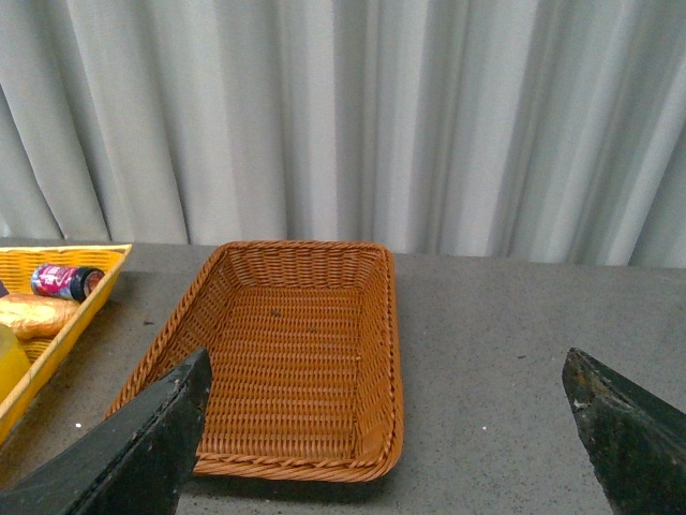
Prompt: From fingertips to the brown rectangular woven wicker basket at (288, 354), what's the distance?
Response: 401 mm

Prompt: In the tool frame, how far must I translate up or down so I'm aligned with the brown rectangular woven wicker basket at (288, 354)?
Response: down: 265 mm

